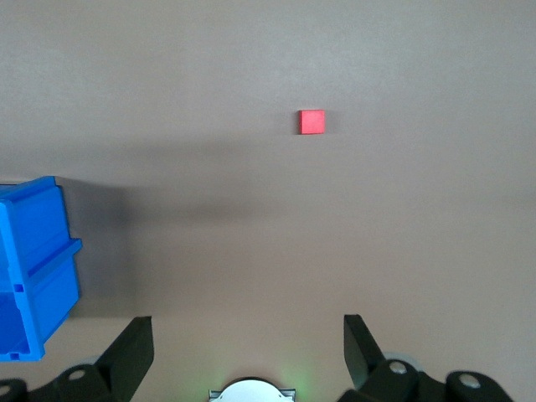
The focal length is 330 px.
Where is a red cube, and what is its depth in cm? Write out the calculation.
Location: (311, 123)
Edge pixels: (298, 121), (325, 121)
Span in the image = 325 - 298 = 27 px
True span ≈ 4.1 cm
Depth = focal length × true span / span in the image = 330 × 4.1 / 27 = 50.1 cm
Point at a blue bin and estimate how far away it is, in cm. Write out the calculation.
Location: (33, 268)
Edge pixels: (41, 177), (41, 358)
Span in the image = 358 - 177 = 181 px
True span ≈ 27.5 cm
Depth = focal length × true span / span in the image = 330 × 27.5 / 181 = 50.1 cm
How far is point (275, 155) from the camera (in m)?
0.546
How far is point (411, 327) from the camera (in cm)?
65.6
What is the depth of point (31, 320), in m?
0.455
